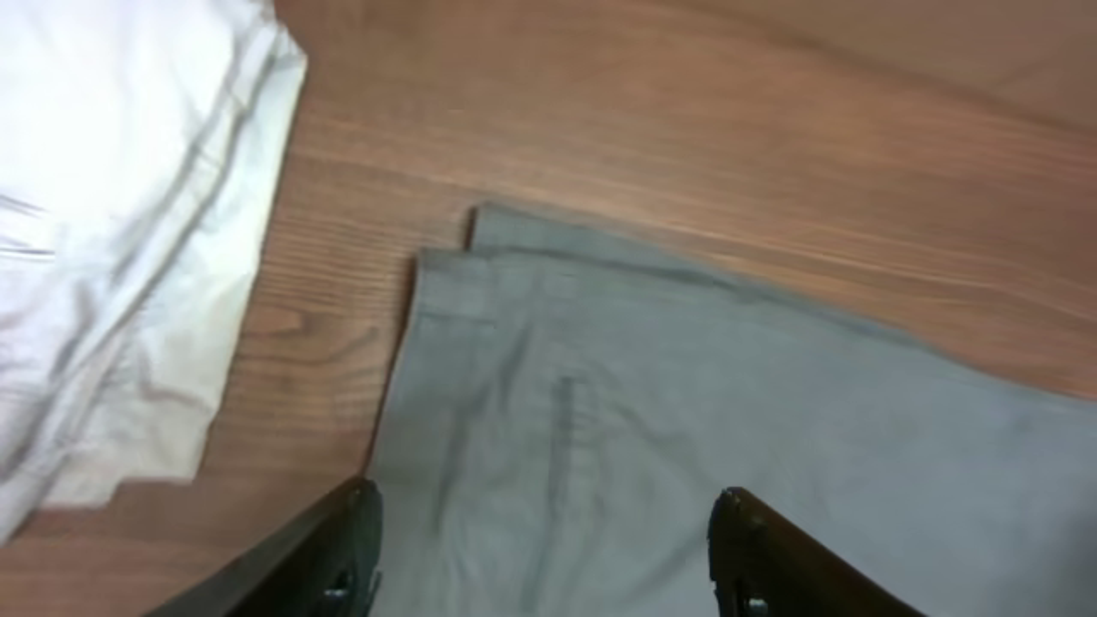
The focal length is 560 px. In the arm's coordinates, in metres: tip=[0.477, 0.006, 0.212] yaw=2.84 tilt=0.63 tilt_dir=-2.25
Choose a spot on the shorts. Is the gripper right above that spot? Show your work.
Shorts: at (686, 431)
Going straight down, the gripper lands at: (443, 419)
Gap right in the image: about 0.147 m
Gap up in the image: about -0.008 m
Image right, in the arm's axes = (cos(yaw), sin(yaw)) = (cos(2.84), sin(2.84)) = (-0.955, 0.297)
Image up, in the arm's axes = (-sin(yaw), cos(yaw)) = (-0.297, -0.955)
Move = gap right * image right + gap up * image up = 0.147 * (-0.955, 0.297) + (-0.008) * (-0.297, -0.955) = (-0.138, 0.051) m
New position = tip + move = (0.477, 0.006) + (-0.138, 0.051) = (0.339, 0.057) m
Distance to move = sqrt((-0.138)^2 + 0.051^2) = 0.147 m
Lined up (within 0.02 m)? 0.147 >= 0.02, so no
